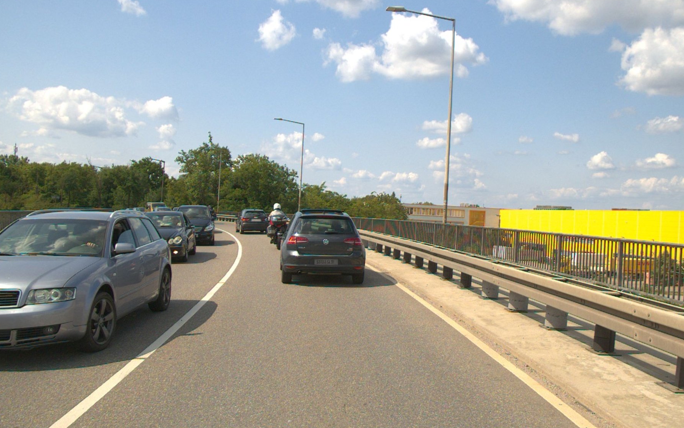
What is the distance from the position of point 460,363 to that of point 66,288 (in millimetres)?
4029

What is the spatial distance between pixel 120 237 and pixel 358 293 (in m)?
4.75

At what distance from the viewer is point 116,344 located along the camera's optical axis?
6.86 m

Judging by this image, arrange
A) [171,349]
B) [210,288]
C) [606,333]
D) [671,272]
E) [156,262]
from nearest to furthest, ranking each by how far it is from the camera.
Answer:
[606,333] → [171,349] → [156,262] → [671,272] → [210,288]

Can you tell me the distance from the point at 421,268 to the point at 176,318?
8.06 m

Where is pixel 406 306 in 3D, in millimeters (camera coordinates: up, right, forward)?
(-1443, 1061, 10165)

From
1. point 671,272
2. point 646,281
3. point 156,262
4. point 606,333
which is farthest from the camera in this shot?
point 646,281

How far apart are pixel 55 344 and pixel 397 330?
4083mm

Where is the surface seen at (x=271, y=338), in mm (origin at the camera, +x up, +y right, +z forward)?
(-1437, -857, 7527)

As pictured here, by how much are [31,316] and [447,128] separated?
19.1 metres

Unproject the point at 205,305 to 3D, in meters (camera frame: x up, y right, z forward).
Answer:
(-1.41, -2.22, 10.00)

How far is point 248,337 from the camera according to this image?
299 inches

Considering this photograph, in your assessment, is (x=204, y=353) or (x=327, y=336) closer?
(x=204, y=353)

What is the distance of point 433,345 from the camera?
282 inches

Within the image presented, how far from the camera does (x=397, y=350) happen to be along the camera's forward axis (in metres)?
6.85

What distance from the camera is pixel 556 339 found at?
7094 millimetres

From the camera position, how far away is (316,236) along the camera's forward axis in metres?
11.8

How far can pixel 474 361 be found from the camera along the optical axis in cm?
638

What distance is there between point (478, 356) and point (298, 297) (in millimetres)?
4736

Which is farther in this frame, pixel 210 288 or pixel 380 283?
pixel 380 283

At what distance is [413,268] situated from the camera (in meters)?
15.5

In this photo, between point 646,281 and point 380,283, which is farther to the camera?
point 380,283

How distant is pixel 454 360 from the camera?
6.37 metres
